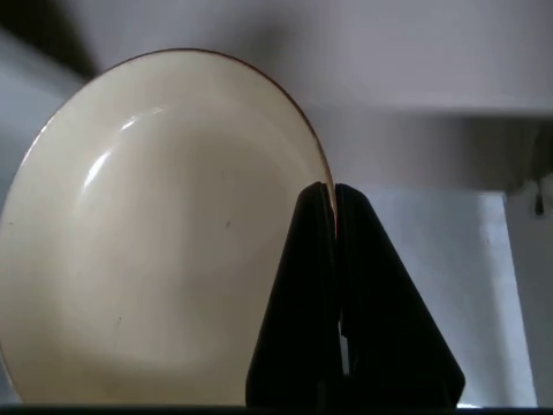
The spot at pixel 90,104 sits one hundred seventy-five millimetres from the camera.
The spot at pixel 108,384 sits one hundred sixty-five millimetres from the camera.
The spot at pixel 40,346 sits one hundred sixty-seven millimetres from the camera.
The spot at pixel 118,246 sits one hundred eighty-three millimetres from the camera.
